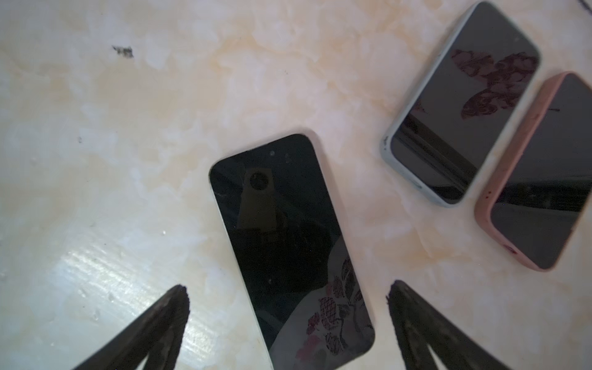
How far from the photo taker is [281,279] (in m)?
0.133

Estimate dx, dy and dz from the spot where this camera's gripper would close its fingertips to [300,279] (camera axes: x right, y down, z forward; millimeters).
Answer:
(10, 12, 40)

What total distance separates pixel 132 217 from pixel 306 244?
0.363ft

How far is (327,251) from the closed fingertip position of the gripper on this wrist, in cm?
5.2

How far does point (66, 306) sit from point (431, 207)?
0.250 m

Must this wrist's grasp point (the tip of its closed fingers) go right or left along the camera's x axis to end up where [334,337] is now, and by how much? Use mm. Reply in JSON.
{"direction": "right", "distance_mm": 32}

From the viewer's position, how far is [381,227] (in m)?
0.153

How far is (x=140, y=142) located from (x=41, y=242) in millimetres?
77

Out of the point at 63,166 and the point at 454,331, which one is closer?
the point at 454,331

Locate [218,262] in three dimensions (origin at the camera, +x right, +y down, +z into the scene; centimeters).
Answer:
(-4.5, 5.3, 13.6)

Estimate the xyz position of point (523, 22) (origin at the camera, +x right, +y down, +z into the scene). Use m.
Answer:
(0.210, -0.127, 0.184)

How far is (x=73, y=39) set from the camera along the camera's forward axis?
0.130 meters

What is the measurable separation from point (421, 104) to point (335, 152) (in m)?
0.072

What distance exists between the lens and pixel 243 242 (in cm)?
13.0

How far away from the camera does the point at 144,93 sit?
0.440ft

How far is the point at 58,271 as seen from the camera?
12.3 centimetres

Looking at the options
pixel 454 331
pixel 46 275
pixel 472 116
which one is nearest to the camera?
pixel 454 331

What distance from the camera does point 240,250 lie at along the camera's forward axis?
130mm

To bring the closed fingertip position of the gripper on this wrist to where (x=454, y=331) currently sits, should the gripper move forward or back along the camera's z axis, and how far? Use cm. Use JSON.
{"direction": "back", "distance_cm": 3.1}

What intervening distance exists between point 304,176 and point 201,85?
90 mm

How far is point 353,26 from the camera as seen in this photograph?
15.8 centimetres

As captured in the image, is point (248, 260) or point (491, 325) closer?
point (248, 260)

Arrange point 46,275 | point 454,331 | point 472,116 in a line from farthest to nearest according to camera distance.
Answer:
point 472,116, point 46,275, point 454,331

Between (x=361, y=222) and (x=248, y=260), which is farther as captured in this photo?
(x=361, y=222)

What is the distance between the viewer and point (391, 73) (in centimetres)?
16.1

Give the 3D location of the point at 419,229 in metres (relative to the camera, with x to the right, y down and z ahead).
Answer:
(0.101, 0.038, 0.158)

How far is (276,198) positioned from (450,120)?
0.142m
